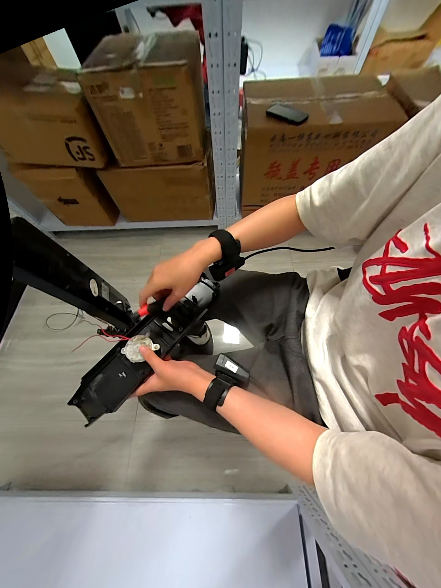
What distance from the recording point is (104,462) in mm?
845

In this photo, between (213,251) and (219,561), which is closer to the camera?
(213,251)

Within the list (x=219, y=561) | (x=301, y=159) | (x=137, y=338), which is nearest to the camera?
(x=137, y=338)

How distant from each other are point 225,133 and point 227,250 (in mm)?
701

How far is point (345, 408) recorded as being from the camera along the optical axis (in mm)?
327

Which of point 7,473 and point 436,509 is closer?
point 436,509

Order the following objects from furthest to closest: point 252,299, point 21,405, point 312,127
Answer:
1. point 21,405
2. point 312,127
3. point 252,299

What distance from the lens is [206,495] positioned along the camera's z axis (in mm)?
668

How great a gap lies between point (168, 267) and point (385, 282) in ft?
1.015

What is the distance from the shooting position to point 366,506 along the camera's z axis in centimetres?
20.6

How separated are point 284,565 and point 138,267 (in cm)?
132.1

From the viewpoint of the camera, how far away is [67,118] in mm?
702

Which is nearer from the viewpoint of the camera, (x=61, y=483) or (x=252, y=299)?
(x=252, y=299)

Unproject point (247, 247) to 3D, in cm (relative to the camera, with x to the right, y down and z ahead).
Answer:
(5.2, -8.8, 38.2)

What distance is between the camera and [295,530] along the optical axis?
604 millimetres

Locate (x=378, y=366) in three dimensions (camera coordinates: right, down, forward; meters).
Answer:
(0.234, 0.107, 0.296)

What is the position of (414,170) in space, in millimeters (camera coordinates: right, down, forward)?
(215, -137, 222)

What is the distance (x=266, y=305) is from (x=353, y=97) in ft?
3.303

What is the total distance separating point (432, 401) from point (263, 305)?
303 mm

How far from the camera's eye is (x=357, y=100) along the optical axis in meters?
0.829

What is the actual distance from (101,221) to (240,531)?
4.849 ft

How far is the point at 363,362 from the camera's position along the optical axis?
0.307m

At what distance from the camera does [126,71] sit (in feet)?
2.166
